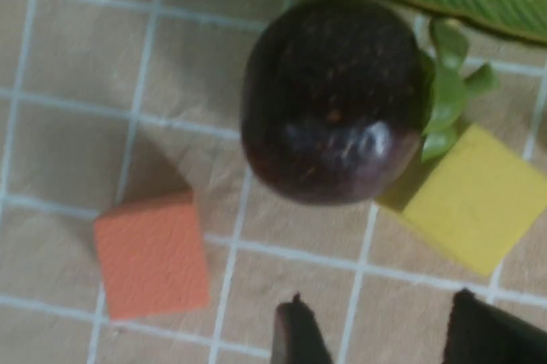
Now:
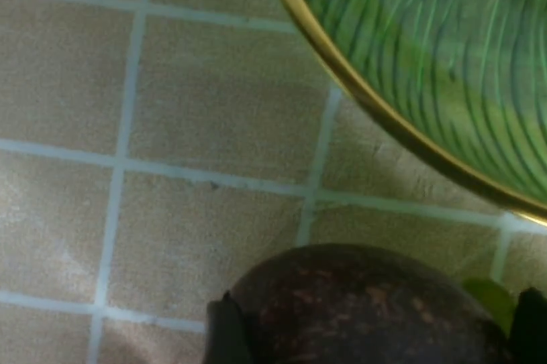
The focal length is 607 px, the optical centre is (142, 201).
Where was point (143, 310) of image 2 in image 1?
[164, 115]
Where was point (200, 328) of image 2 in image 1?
[202, 129]
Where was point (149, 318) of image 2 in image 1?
[168, 121]
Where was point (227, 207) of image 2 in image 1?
[224, 45]
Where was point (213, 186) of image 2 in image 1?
[216, 31]
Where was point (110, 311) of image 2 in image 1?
[142, 115]
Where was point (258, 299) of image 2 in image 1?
on the gripper
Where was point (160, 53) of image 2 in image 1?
out of view
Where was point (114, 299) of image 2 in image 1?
[145, 107]
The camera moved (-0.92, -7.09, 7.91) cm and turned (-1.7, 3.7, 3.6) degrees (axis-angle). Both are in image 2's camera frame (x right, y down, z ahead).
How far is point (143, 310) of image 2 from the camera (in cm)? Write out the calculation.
Same point in image 1: (164, 115)
Lens distortion: small
Without the rotation = (164, 115) rotated by (1.7, -3.7, -3.6) degrees = (119, 97)
Shift in y = 97 − 310 = -213 px
Pixels from centre = 97 − 201 = -104 px
Depth = (focal length × move down − pixels from centre × move ahead) ÷ shift = (607 × (-7.09) − (-104) × 7.91) ÷ (-213) = (-4303.63 − (-822.64)) ÷ (-213) = -3480.99 ÷ (-213) = 16.3 cm
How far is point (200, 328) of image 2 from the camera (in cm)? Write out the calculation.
Same point in image 1: (202, 129)
Lens distortion: small
Without the rotation = (202, 129) rotated by (1.7, -3.7, -3.6) degrees = (158, 109)
Shift in y = 109 − 328 = -219 px
Pixels from centre = 109 − 201 = -92 px
Depth = (focal length × move down − pixels from centre × move ahead) ÷ shift = (607 × (-7.09) − (-92) × 7.91) ÷ (-219) = (-4303.63 − (-727.72)) ÷ (-219) = -3575.91 ÷ (-219) = 16.3 cm
